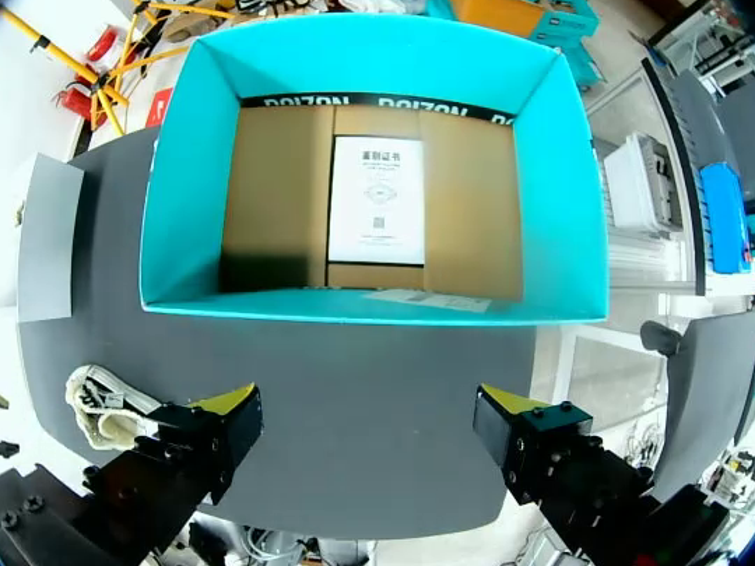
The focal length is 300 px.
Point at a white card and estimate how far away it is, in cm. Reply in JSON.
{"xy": [376, 201], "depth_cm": 34.6}
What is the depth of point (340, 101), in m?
0.33
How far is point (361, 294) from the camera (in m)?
0.30
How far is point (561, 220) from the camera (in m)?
0.26
